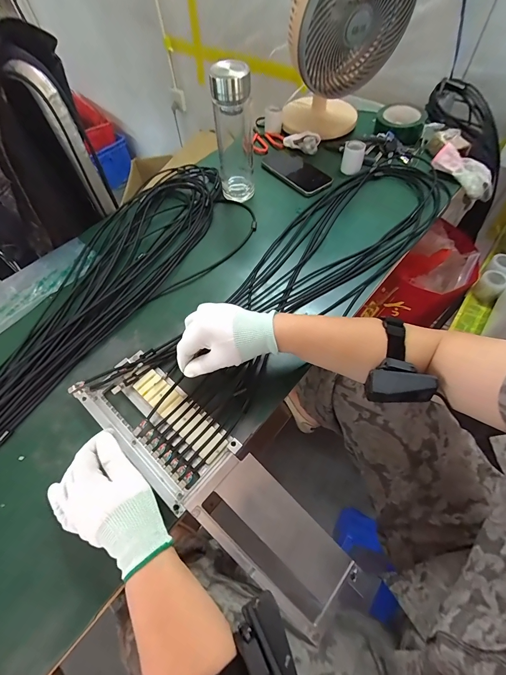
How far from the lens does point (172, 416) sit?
389 mm

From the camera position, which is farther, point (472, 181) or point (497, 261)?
point (497, 261)

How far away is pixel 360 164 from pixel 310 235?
0.730ft

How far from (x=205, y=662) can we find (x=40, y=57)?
0.743 meters

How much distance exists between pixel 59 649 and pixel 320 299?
1.615 ft

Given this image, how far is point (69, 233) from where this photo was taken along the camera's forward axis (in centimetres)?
58.3

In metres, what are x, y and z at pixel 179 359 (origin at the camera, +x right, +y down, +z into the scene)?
(-0.091, 0.027, 0.380)

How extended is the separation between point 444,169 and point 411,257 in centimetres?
21.5

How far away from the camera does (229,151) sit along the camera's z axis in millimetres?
592

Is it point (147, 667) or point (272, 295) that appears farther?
point (272, 295)

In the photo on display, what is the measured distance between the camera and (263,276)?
1.713 ft

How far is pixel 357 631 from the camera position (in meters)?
0.369

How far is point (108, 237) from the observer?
1.919 ft

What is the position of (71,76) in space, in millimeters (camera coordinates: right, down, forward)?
(-1068, -1542, 1813)

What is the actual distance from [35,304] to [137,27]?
5.253 feet

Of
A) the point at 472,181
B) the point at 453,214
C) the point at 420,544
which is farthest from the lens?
the point at 453,214

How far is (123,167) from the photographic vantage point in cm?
196.2

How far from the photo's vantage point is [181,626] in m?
0.262

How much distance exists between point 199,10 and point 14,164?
124.1cm

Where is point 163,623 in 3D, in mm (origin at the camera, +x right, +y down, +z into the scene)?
(-76, 243, 261)

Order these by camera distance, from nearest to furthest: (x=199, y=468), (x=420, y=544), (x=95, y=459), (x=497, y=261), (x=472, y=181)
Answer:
(x=95, y=459) → (x=199, y=468) → (x=420, y=544) → (x=472, y=181) → (x=497, y=261)

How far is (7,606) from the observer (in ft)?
0.987

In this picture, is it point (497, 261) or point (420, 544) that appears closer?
point (420, 544)
